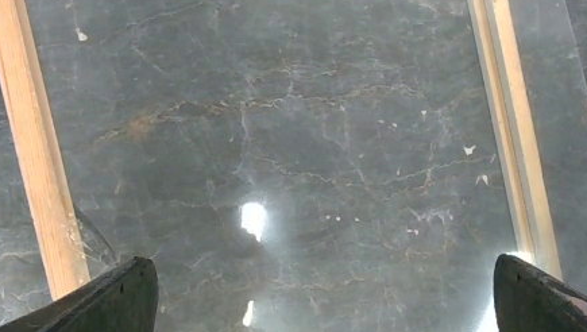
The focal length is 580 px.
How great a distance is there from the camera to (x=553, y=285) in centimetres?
11.3

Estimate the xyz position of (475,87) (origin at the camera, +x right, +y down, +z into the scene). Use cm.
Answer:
(13.5, -5.8, 42.8)

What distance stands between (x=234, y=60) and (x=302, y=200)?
0.313 feet

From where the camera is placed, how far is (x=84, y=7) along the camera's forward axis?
1.086ft

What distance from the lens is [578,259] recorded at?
45.2cm

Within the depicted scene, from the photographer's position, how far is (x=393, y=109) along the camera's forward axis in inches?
15.70

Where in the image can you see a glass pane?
(571, 172)

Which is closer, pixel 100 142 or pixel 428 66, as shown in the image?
pixel 100 142

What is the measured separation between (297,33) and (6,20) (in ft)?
0.539

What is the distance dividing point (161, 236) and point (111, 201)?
0.033m

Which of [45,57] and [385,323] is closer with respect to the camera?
[45,57]

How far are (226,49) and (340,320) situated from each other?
0.184m

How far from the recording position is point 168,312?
33.1cm

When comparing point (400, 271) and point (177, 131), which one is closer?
point (177, 131)

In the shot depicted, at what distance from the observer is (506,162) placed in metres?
0.431

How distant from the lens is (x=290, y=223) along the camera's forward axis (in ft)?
1.193

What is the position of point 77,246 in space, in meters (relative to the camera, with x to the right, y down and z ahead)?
(-0.115, 0.043, 0.316)

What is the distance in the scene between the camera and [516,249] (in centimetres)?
42.8
